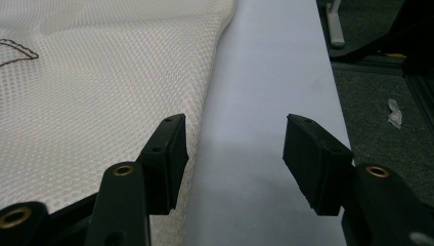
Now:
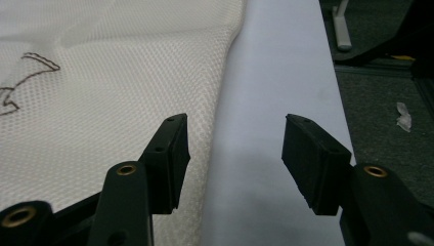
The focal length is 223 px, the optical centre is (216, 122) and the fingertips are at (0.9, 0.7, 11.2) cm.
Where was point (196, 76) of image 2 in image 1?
[183, 64]
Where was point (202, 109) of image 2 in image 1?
[188, 98]
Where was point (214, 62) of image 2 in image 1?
[203, 49]
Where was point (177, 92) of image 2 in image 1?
[163, 82]
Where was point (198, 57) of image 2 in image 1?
[185, 45]
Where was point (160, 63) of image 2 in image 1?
[145, 50]
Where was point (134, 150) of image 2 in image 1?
[115, 143]
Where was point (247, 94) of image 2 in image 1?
[238, 85]
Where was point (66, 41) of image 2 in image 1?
[45, 28]
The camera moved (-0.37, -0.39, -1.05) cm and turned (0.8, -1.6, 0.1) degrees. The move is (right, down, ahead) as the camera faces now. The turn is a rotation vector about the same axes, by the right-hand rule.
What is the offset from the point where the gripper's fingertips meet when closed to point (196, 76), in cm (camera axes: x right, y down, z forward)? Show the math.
Match in image 1: (183, 64)
Lens distortion: small
With the camera's turn undone = (183, 64) rotated by (-0.8, 1.6, -0.1) degrees = (189, 68)
Shift in y = 68 - 76 = -8 px, too small to triangulate
Depth by eye: about 18.3 cm
Right of the camera = (x - centre x) * depth / focal length = (196 - 216) * 18.3 / 223 = -1.6 cm
Down from the camera = (y - centre y) * depth / focal length = (76 - 122) * 18.3 / 223 = -3.8 cm
Offset = (right, down, depth) - fingertips = (-1.6, -3.8, 18.3) - (0.9, 0.7, 11.2) = (-2.5, -4.5, 7.1) cm
Between the fingers? no
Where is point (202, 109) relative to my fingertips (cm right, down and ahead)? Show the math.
Match in image 1: (188, 98)
Lens distortion: small
With the camera's turn undone = (188, 98) rotated by (-0.8, 1.6, -0.1) degrees = (194, 101)
Shift in x = 194 - 202 = -8 px, too small to triangulate
Depth by eye: about 16.3 cm
Right of the camera = (x - centre x) * depth / focal length = (202 - 216) * 16.3 / 223 = -1.0 cm
Down from the camera = (y - centre y) * depth / focal length = (109 - 122) * 16.3 / 223 = -1.0 cm
Offset = (right, down, depth) - fingertips = (-1.0, -1.0, 16.3) - (0.9, 0.7, 11.2) = (-1.9, -1.7, 5.1) cm
Between the fingers? no
